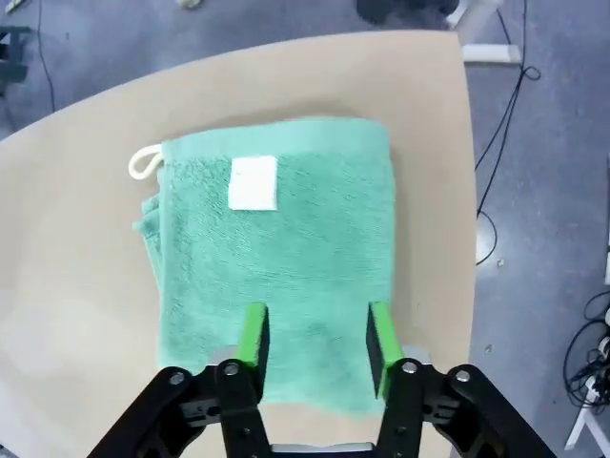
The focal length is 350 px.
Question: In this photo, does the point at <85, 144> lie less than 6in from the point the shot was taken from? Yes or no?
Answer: No

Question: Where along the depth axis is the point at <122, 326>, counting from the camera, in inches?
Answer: ~10.9in

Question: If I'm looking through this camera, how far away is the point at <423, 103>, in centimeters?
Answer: ~19.9cm

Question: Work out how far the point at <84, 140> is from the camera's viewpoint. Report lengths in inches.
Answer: ~9.6in

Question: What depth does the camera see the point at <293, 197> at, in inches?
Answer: ~7.8in

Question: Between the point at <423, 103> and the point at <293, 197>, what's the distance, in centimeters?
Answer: ~10.2cm

